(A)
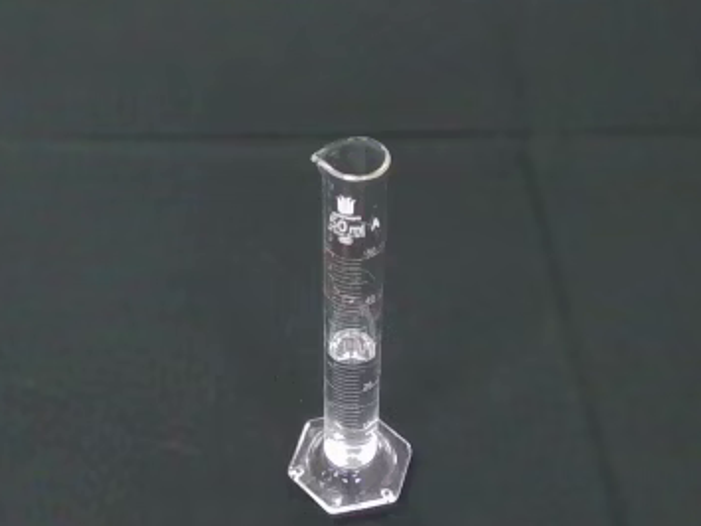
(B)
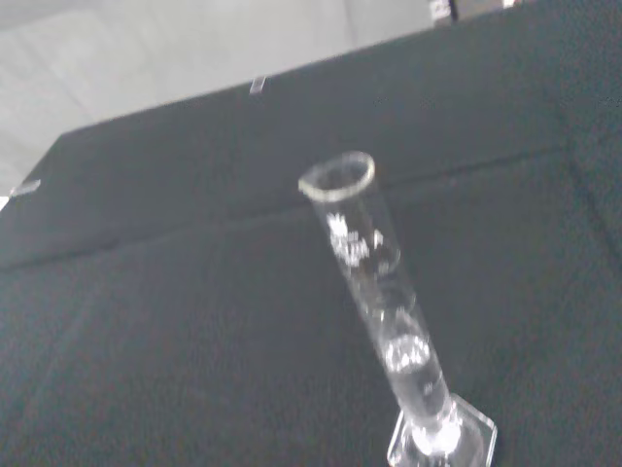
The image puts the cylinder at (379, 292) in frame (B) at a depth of 246mm.
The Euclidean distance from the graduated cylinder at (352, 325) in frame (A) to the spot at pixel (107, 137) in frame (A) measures 333mm.
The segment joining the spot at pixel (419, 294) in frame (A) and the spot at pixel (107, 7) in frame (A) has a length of 377mm.
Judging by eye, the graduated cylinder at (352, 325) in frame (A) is 526mm from the camera.
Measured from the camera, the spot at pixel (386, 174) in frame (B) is 564mm away.
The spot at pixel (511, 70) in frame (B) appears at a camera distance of 636mm.
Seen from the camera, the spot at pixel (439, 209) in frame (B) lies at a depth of 499mm.
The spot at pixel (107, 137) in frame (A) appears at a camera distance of 795mm.
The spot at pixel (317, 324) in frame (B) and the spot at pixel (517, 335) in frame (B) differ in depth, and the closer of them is the spot at pixel (517, 335) in frame (B).
